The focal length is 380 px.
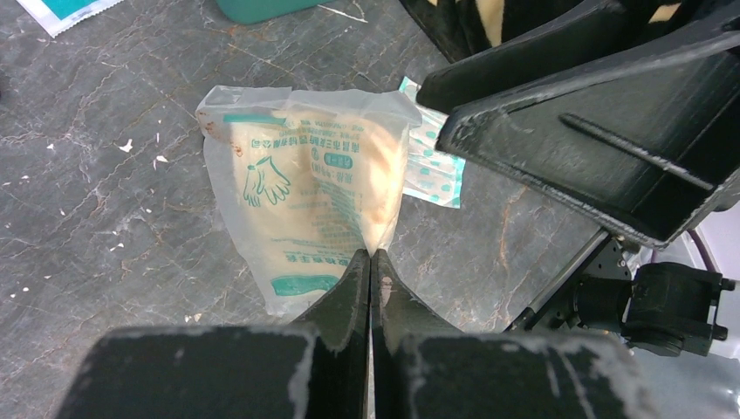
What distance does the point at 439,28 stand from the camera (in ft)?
1.384

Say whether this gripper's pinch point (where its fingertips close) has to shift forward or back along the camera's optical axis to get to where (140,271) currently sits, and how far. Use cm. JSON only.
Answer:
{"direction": "forward", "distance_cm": 13.5}

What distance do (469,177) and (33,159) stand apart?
38.5 cm

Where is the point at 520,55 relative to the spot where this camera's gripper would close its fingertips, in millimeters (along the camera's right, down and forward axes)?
(61, -82, 5)

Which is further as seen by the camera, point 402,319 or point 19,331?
point 19,331

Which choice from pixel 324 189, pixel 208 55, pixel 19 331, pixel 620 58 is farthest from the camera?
pixel 208 55

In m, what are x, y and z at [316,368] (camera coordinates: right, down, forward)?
(-0.006, 0.016, 0.037)

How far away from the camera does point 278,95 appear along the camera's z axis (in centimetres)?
14.3

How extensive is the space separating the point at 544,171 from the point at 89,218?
30.6 centimetres

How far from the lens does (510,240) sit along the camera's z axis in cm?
44.5

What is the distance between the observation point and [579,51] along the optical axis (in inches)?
6.05

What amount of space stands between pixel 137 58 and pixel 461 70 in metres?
0.272

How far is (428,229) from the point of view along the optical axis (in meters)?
0.398

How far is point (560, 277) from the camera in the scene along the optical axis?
47.6cm

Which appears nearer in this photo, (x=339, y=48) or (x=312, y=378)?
(x=312, y=378)

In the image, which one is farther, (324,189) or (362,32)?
(362,32)

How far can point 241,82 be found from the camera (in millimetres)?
329

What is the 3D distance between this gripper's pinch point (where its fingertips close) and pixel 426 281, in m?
0.254

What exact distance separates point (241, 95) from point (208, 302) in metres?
0.213

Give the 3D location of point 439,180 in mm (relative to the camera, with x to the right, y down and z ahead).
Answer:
(68, -33, 405)

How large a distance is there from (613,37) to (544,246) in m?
0.357

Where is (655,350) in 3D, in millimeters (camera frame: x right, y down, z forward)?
(281, 140, 375)

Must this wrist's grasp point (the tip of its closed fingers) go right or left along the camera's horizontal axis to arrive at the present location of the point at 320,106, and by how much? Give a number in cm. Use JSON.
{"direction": "left", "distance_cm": 1.8}

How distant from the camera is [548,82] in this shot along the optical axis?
11.1 cm

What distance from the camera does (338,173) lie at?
0.135 metres

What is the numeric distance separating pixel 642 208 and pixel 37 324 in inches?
14.04

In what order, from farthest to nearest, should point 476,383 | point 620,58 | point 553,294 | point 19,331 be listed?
point 553,294
point 19,331
point 620,58
point 476,383
